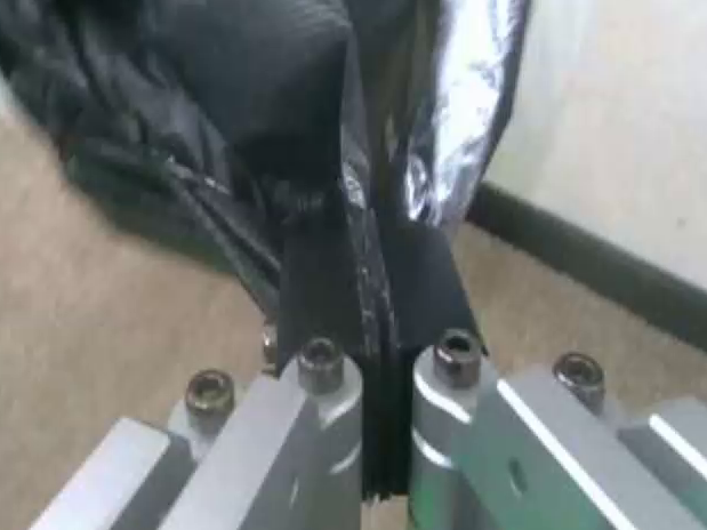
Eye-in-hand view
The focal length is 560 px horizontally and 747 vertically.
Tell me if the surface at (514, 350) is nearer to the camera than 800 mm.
yes
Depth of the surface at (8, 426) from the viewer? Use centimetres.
Estimated at 57.7 cm.
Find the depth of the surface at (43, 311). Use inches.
I'd say 25.4 in.
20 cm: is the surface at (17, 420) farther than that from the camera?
yes
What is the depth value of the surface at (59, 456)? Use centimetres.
56.0 cm.
